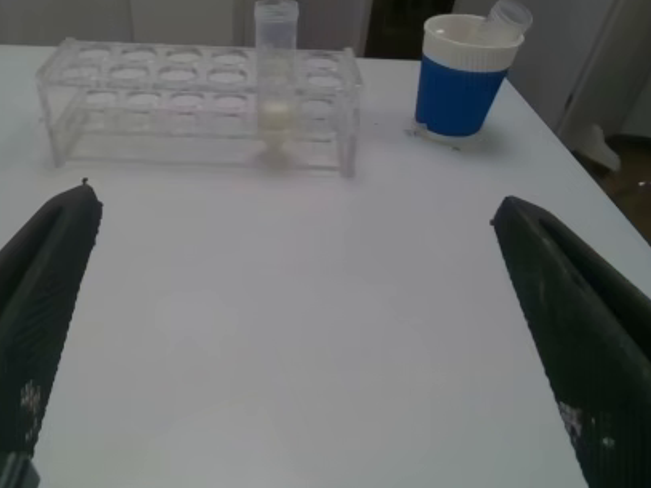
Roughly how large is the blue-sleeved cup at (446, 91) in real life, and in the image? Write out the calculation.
True size ≈ 10.7 cm
Opposite edges: (427, 134), (481, 16)
Apparent size = √((481 - 427)² + (134 - 16)²) = 130 px
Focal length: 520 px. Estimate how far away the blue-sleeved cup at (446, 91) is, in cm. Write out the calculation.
Depth = focal length × true size / apparent size = 520 × 10.7 / 130 = 42.8 cm
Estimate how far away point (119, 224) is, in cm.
36.0
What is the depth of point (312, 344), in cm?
28.6
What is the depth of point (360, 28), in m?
1.19
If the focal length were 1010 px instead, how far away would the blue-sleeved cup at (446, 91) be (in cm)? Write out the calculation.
Depth = focal length × true size / apparent size = 1010 × 10.7 / 130 = 83.1 cm
